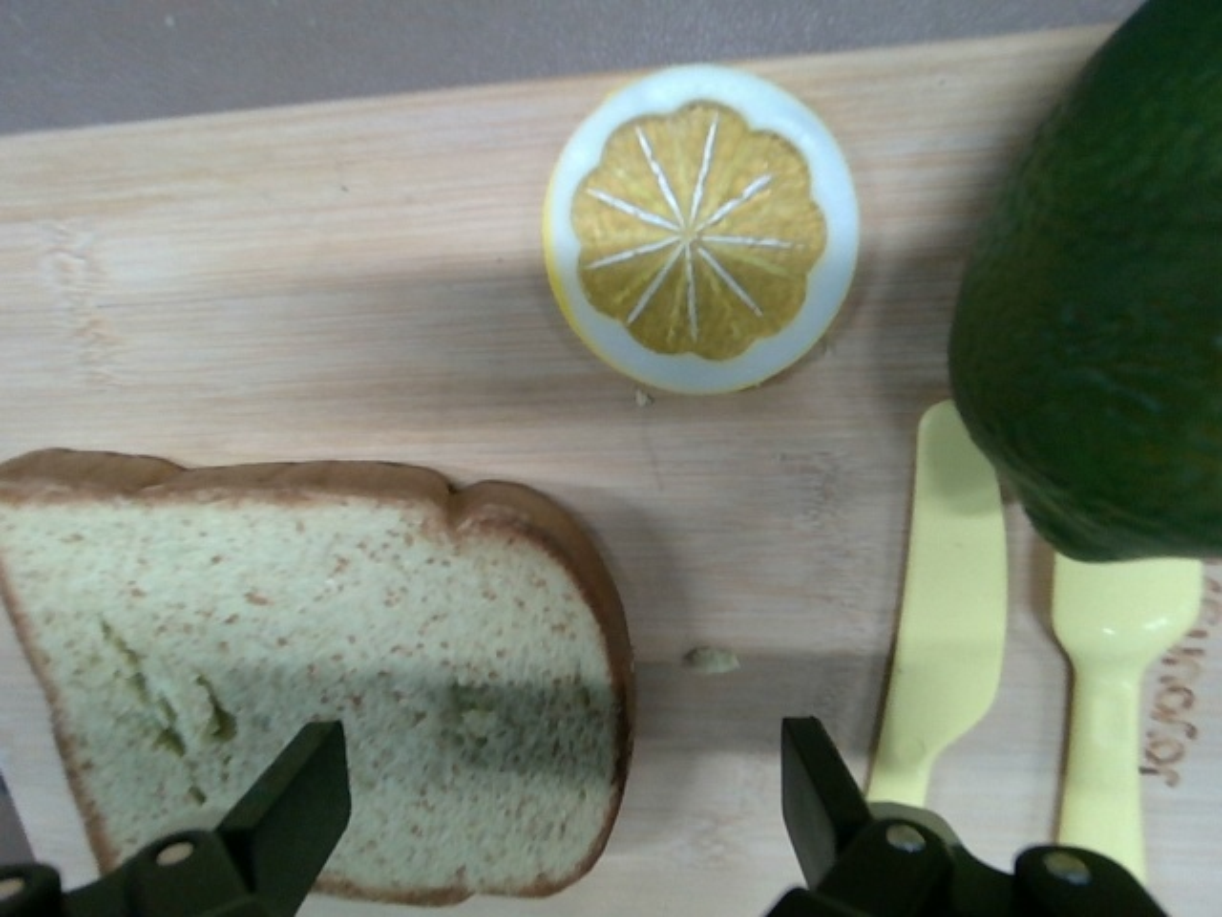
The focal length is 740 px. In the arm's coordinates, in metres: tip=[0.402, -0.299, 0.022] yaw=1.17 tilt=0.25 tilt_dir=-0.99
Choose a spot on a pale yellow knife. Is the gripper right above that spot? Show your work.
Pale yellow knife: pixel (951, 612)
Where the gripper would land: (566, 730)
Offset right in the image ≈ 0.082 m
Offset up in the image ≈ 0.028 m
Image right, in the arm's axes = (cos(yaw), sin(yaw)) = (cos(1.17), sin(1.17)) = (0.390, 0.921)
Image up, in the arm's axes = (-sin(yaw), cos(yaw)) = (-0.921, 0.390)
Move = offset right × image right + offset up × image up = 0.082 × (0.390, 0.921) + 0.028 × (-0.921, 0.390) = (0.006, 0.086) m
New position = tip + move = (0.402, -0.299) + (0.006, 0.086) = (0.408, -0.213) m
Length of the move = √(0.006² + 0.086²) = 0.086 m
Lined up (within 0.02 m)? 0.086 ≥ 0.02, so no
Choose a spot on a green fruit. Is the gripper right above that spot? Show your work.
Green fruit: pixel (1089, 314)
Where the gripper would land: (566, 730)
Offset right in the image ≈ 0.074 m
Offset up in the image ≈ 0.097 m
Image right, in the arm's axes = (cos(yaw), sin(yaw)) = (cos(1.17), sin(1.17)) = (0.390, 0.921)
Image up, in the arm's axes = (-sin(yaw), cos(yaw)) = (-0.921, 0.390)
Move = offset right × image right + offset up × image up = 0.074 × (0.390, 0.921) + 0.097 × (-0.921, 0.390) = (-0.060, 0.106) m
New position = tip + move = (0.402, -0.299) + (-0.060, 0.106) = (0.342, -0.193) m
Length of the move = √((-0.060)² + 0.106²) = 0.122 m
Lined up (within 0.02 m)? 0.122 ≥ 0.02, so no
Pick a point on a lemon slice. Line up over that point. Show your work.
Lemon slice: pixel (701, 205)
Where the gripper would land: (566, 730)
Offset right in the image ≈ 0.026 m
Offset up in the image ≈ 0.110 m
Image right, in the arm's axes = (cos(yaw), sin(yaw)) = (cos(1.17), sin(1.17)) = (0.390, 0.921)
Image up, in the arm's axes = (-sin(yaw), cos(yaw)) = (-0.921, 0.390)
Move = offset right × image right + offset up × image up = 0.026 × (0.390, 0.921) + 0.110 × (-0.921, 0.390) = (-0.091, 0.067) m
New position = tip + move = (0.402, -0.299) + (-0.091, 0.067) = (0.311, -0.232) m
Length of the move = √((-0.091)² + 0.067²) = 0.113 m
Already lined up (within 0.02 m)? 0.113 ≥ 0.02, so no
